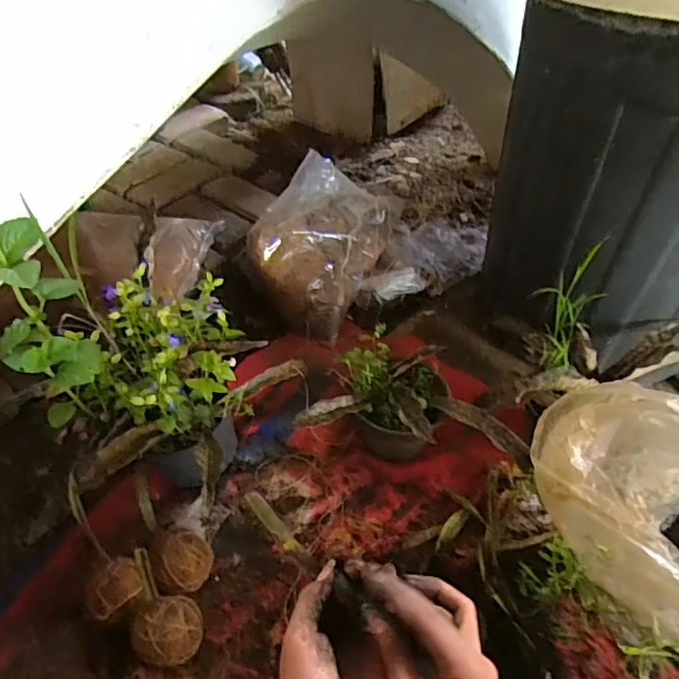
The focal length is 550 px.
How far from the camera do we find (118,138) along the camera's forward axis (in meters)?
0.610

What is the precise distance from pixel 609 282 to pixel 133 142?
614 millimetres

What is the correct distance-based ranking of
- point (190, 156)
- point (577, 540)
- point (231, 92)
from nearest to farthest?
point (577, 540)
point (190, 156)
point (231, 92)

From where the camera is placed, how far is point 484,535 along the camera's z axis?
0.714 meters

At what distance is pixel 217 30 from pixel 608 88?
460mm

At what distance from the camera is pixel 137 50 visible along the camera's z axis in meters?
0.614

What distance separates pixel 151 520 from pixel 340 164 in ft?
3.277

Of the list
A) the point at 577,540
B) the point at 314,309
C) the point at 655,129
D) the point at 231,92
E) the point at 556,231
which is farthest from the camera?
the point at 231,92

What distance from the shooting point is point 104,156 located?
1.976 ft

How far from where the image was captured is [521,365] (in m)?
0.894

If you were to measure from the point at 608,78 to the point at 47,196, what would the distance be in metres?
0.597

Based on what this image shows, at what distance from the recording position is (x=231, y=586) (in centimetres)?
67.4

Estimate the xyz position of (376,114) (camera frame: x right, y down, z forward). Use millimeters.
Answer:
(96, -580, 1427)

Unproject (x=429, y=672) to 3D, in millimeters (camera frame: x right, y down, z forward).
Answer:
(55, 202, 333)

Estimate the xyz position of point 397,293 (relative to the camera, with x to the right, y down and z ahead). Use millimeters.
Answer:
(106, -85, 1007)

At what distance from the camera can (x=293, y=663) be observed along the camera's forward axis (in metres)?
0.342

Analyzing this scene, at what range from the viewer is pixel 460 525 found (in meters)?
0.730

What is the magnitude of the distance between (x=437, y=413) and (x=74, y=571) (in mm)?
499

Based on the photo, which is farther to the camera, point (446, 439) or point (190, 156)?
point (190, 156)

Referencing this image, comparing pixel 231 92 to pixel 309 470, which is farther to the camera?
pixel 231 92

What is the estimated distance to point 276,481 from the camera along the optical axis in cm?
76.6

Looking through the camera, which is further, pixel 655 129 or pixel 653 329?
pixel 653 329

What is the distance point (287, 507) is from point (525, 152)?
57.1cm
